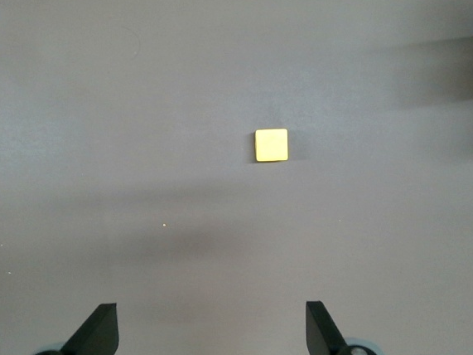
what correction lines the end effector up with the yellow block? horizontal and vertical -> Right 7.2 cm and up 9.9 cm.
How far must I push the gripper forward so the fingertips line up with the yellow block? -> ~34.9 cm.
